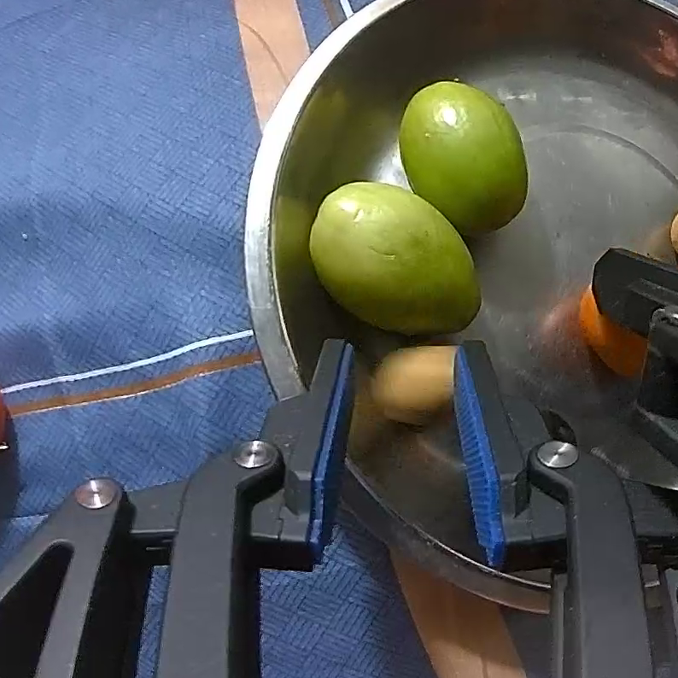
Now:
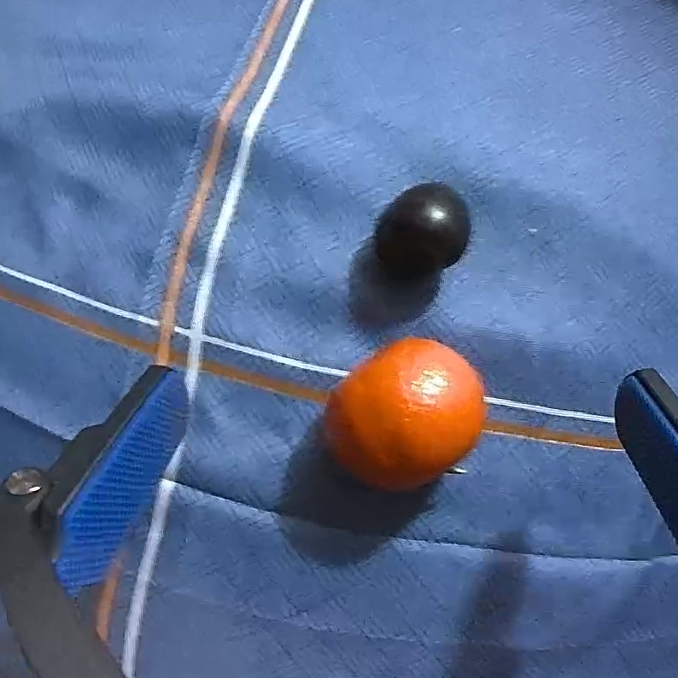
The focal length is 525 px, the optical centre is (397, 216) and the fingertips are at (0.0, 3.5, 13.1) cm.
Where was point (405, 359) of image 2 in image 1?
out of view
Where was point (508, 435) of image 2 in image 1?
[49, 410]
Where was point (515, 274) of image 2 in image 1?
[21, 277]
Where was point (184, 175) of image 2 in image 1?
out of view
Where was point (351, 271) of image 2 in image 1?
out of view
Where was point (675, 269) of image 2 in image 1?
[153, 200]
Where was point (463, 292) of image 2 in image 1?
out of view
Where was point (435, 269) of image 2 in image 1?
out of view
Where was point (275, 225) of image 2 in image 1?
out of view
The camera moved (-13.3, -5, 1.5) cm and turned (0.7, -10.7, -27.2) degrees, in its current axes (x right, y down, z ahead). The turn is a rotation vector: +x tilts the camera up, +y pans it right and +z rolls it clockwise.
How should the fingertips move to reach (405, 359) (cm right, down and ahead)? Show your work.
Match in image 1: out of view, so can't triangulate
Depth ≈ 11.4 cm
Right of the camera = (x - centre x) · depth / focal length = (405 - 397) · 11.4 / 525 = 0.2 cm
Down from the camera = (y - centre y) · depth / focal length = (359 - 216) · 11.4 / 525 = 3.1 cm
From the fingertips = (right, down, depth) - fingertips = (0.2, 3.1, 11.4) - (0.0, 3.5, 13.1) = (0.2, -0.4, -1.7) cm
Between the fingers? yes
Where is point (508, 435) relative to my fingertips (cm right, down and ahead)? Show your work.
Match in image 1: (49, 410)
Lens distortion: too large to triangulate
Depth ≈ 13.6 cm
Right of the camera ≈ 3.1 cm
Down from the camera ≈ 6.2 cm
From the fingertips = (right, down, depth) - fingertips = (3.1, 6.2, 13.6) - (0.0, 3.5, 13.1) = (3.1, 2.7, 0.5) cm
Between the fingers? no
